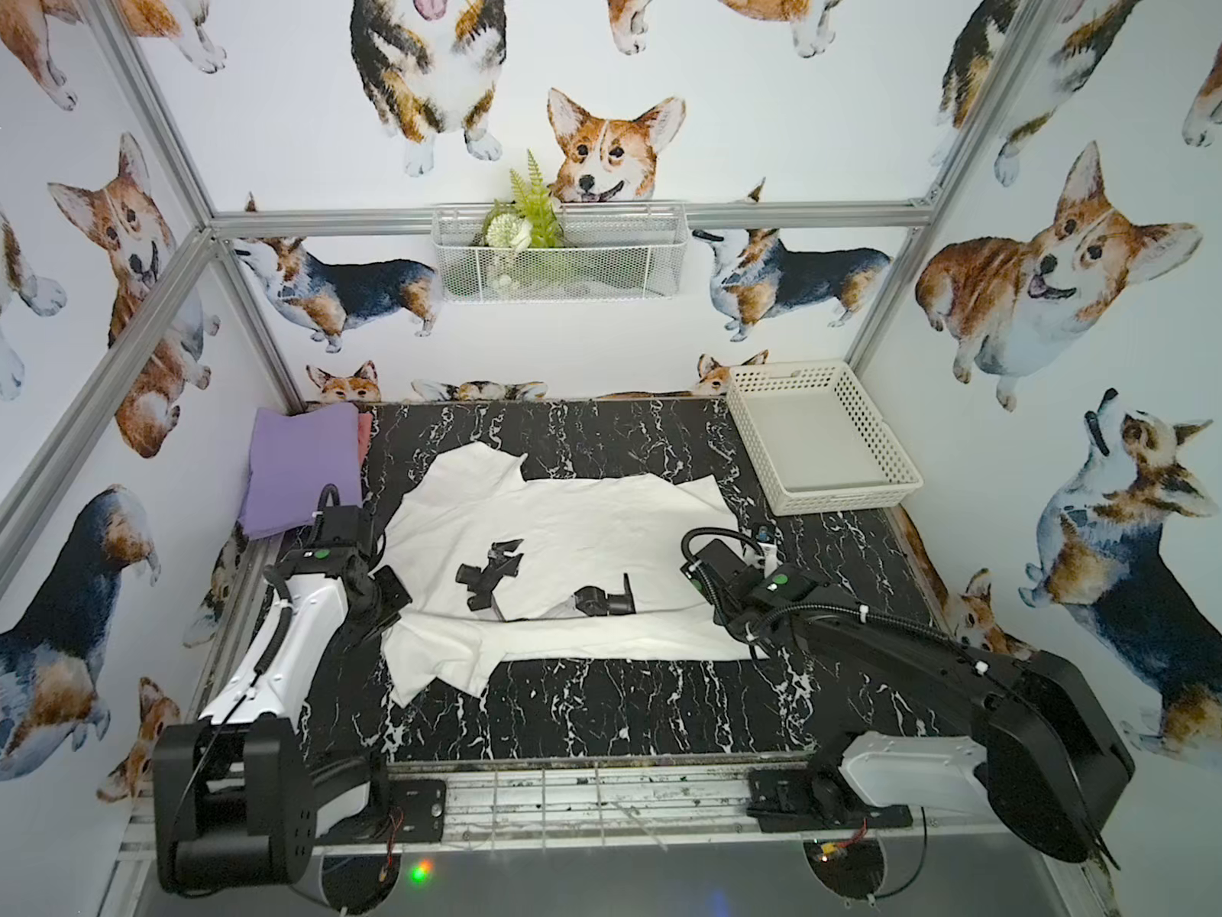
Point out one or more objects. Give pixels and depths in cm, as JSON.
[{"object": "folded pink t-shirt", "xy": [365, 420], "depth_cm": 118.2}, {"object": "white plastic basket", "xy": [797, 416], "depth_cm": 122.8}, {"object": "artificial green fern plant", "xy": [522, 241], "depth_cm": 82.7}]
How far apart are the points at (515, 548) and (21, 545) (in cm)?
64.9
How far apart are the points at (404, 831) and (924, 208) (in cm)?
121.5
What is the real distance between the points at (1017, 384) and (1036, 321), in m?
0.09
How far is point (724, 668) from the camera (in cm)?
87.4
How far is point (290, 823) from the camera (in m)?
0.41
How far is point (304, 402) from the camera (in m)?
1.26
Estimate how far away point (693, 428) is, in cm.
120.1
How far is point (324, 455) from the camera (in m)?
1.08
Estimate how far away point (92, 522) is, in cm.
68.8
